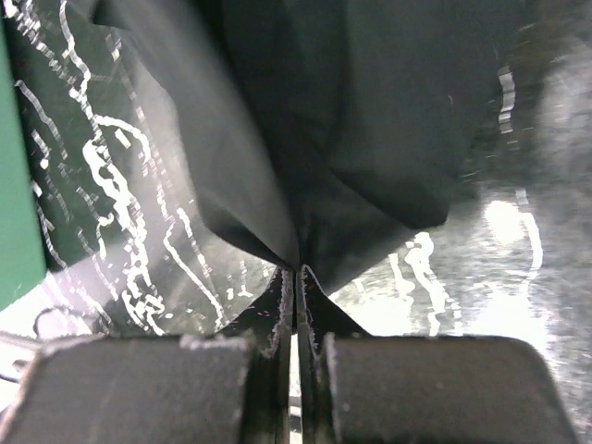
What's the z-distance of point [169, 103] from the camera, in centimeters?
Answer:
18.3
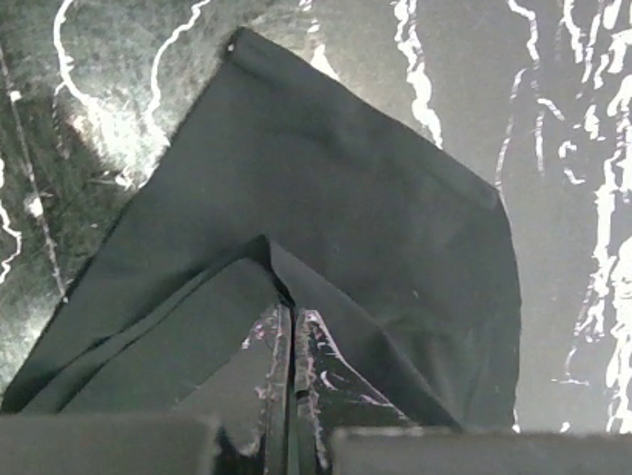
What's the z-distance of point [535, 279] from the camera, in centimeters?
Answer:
26.7
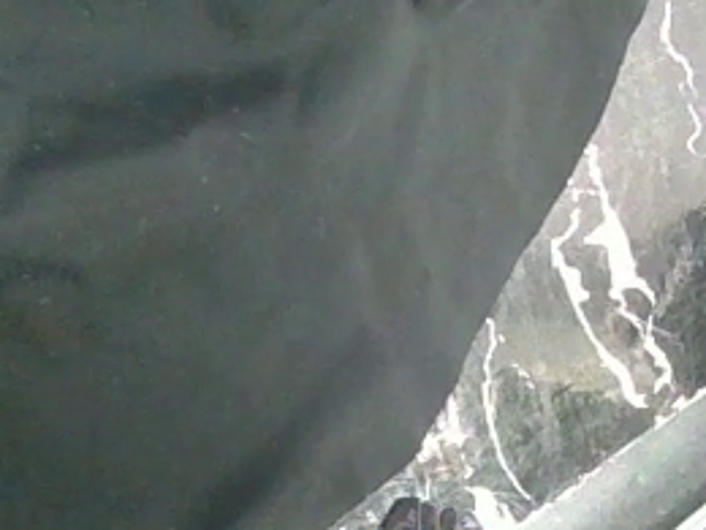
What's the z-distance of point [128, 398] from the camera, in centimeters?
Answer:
15.5
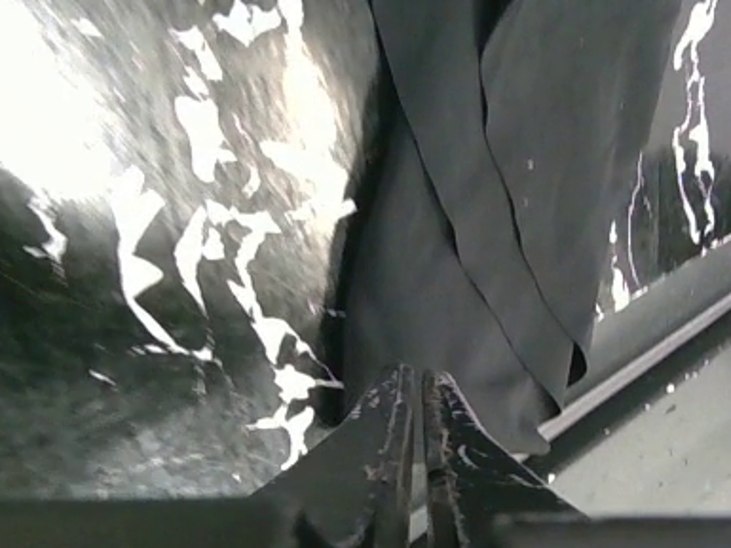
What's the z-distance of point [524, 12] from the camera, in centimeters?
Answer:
17.8
